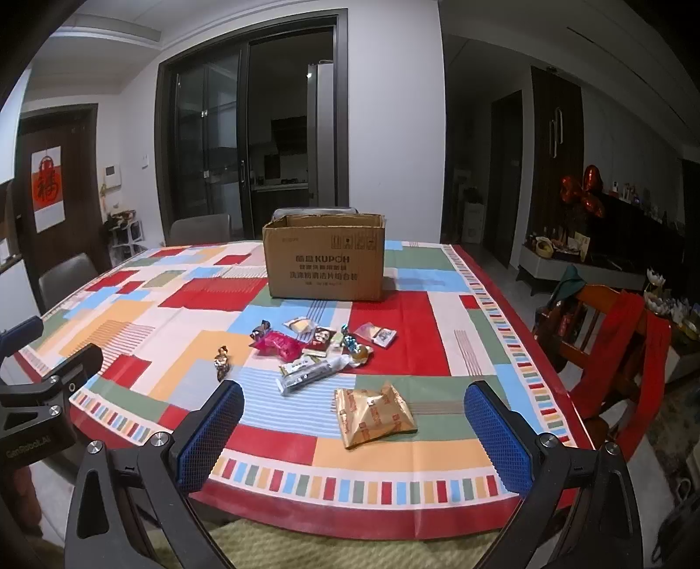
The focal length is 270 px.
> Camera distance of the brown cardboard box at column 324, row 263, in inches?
approximately 19.9 inches
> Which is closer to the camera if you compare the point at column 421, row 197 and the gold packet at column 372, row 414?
the gold packet at column 372, row 414
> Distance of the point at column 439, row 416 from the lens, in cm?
approximately 28.9 centimetres
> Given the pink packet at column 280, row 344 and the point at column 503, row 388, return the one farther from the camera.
the pink packet at column 280, row 344
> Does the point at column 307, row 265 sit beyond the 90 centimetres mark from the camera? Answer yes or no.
no
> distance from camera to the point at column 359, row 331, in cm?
approximately 43.7 centimetres
